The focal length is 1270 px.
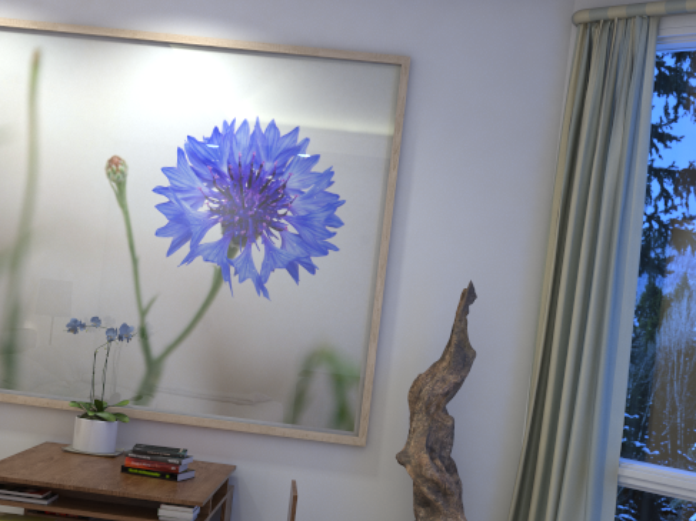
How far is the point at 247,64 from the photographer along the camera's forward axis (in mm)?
4796

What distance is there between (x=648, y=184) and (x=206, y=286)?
165 centimetres

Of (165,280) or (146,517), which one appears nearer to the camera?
(146,517)

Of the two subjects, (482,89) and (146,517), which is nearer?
(146,517)

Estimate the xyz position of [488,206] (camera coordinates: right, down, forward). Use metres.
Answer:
(0.52, -0.20, 4.76)

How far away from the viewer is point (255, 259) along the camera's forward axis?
4.77 meters

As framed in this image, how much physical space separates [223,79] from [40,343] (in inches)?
48.2

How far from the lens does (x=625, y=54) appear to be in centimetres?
452

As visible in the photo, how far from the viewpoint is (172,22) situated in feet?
15.8

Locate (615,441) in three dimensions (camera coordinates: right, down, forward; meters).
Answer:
(0.93, 0.63, 4.44)

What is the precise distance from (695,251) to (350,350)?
1273 mm

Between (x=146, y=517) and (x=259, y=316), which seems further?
(x=259, y=316)

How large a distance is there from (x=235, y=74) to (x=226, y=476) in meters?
1.51

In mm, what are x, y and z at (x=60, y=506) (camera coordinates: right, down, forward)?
(-900, 770, 3889)

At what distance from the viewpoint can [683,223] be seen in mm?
4450

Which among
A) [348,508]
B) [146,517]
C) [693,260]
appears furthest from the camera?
[348,508]

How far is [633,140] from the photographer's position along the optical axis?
177 inches

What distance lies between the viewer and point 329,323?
4.76m

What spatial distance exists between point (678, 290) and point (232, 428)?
1681mm

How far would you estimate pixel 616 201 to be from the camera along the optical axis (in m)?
4.47

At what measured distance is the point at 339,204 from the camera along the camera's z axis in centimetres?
477

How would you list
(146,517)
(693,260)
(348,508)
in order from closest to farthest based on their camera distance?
(146,517) < (693,260) < (348,508)

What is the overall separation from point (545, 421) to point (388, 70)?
1419mm
